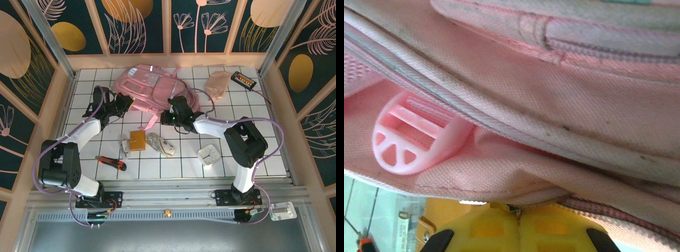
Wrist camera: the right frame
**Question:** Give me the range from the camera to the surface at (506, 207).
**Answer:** 73 mm

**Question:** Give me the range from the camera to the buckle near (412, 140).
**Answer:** 75 mm

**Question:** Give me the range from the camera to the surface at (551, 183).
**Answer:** 66 mm

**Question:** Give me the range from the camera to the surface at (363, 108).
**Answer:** 87 mm

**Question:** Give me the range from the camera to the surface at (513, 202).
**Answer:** 67 mm

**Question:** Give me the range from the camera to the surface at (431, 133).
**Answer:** 74 mm

